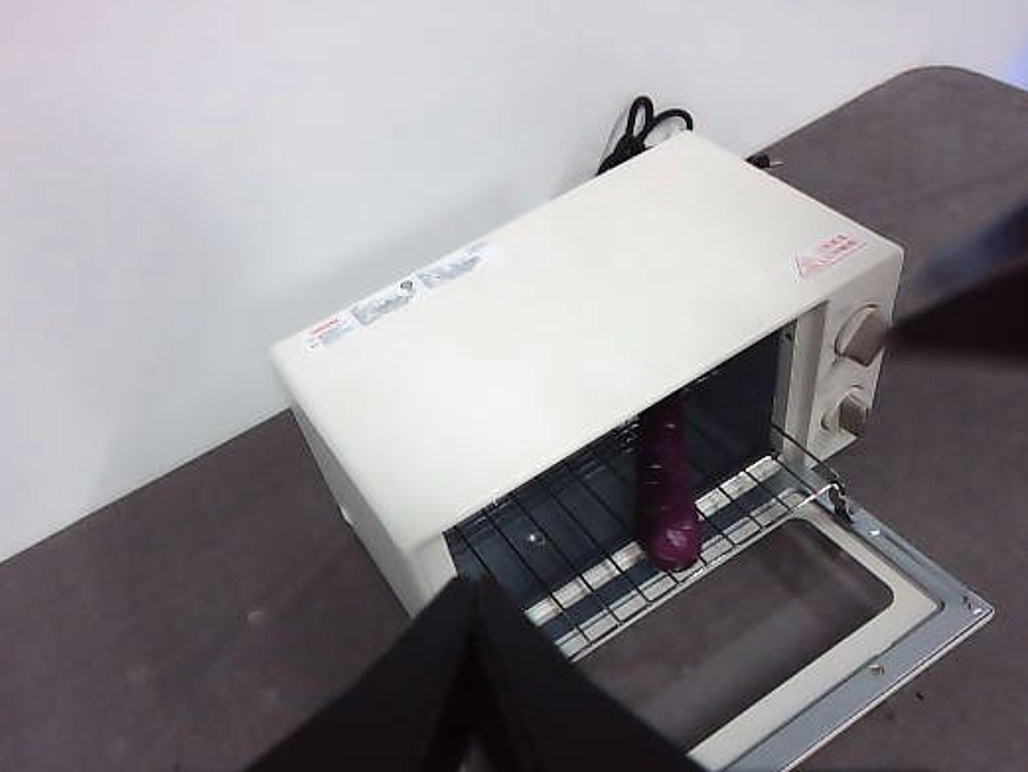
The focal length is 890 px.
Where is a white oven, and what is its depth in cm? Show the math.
Position in the image: (470, 399)
Edge pixels: (533, 212), (812, 750)
Size in the image = sqrt((812 - 533)^2 + (750 - 212)^2) = 606 px
Actual size ≈ 38.7 cm
Depth = focal length * actual size / size in the image = 890 * 38.7 / 606 = 56.8 cm
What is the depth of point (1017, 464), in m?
0.670
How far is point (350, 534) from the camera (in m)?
0.754
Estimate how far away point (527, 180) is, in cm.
85.7
